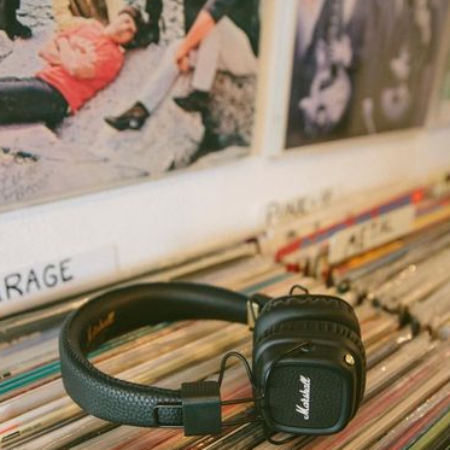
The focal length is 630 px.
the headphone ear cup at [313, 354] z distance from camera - 13 in
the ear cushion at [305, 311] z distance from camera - 14 in
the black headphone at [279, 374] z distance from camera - 13 in
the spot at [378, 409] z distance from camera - 15 in
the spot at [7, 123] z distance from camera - 16 in
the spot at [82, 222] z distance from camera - 19 in
